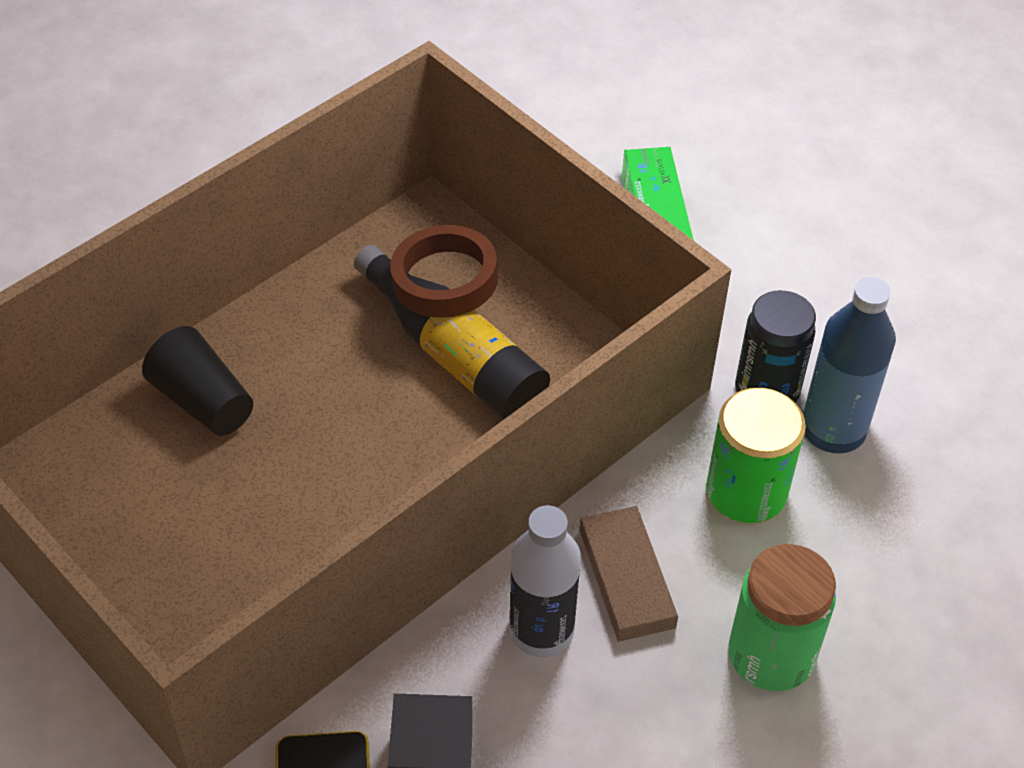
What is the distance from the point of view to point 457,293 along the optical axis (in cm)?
154.4

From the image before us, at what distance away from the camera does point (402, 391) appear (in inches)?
62.23

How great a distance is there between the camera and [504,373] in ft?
4.995

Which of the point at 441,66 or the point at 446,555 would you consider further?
the point at 441,66

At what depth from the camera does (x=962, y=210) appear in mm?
1740

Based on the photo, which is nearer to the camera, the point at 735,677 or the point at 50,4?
the point at 735,677

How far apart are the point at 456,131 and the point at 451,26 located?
286mm

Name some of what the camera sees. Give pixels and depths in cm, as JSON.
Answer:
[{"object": "box", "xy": [628, 573], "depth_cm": 144.1}]

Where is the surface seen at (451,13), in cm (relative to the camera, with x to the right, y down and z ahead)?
(-6.9, -42.3, 191.8)

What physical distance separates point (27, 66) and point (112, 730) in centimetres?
82.4

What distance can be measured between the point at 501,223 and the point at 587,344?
0.554ft

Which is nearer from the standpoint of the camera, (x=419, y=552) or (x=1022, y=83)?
(x=419, y=552)

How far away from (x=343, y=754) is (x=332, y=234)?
568 mm

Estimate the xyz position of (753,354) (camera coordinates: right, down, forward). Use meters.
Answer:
(0.219, -0.027, 1.520)

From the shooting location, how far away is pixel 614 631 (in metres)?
1.428

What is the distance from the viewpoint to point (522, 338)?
162.2 centimetres

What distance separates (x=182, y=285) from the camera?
5.170ft

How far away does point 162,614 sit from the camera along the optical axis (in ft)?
4.693
